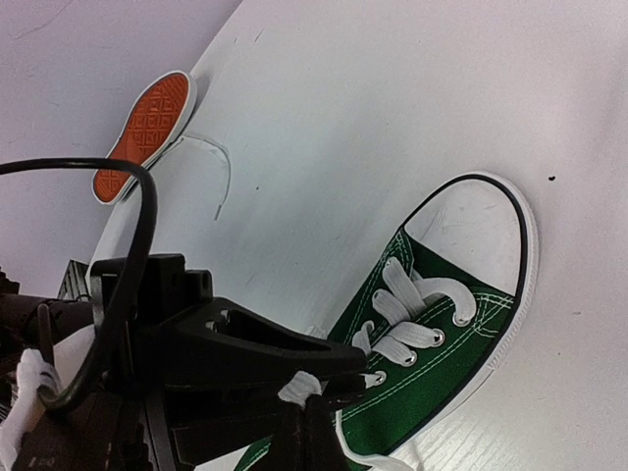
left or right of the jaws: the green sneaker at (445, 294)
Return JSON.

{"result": "right"}

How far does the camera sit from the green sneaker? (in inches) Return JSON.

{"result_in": 6.0}

